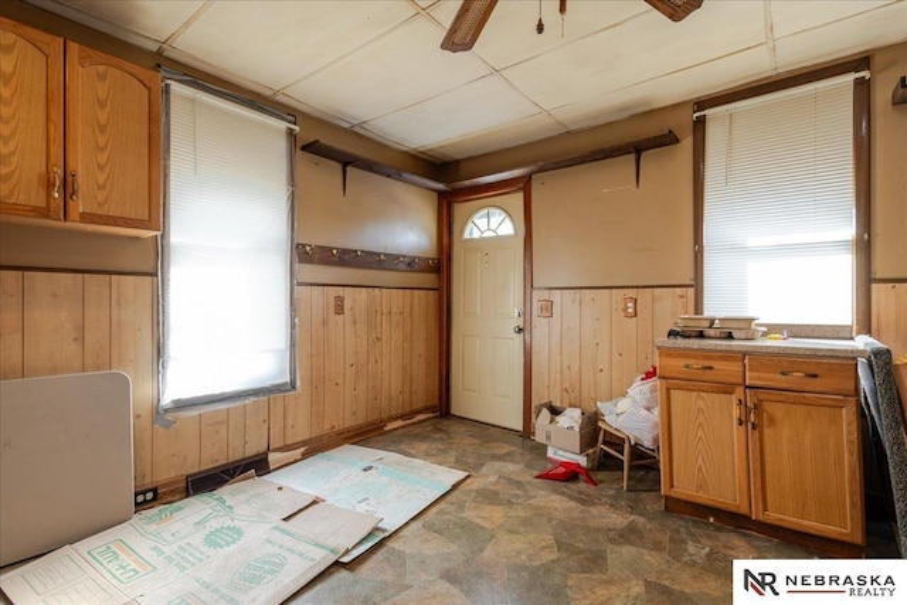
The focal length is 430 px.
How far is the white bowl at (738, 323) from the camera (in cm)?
240.4
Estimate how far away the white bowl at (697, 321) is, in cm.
252.7
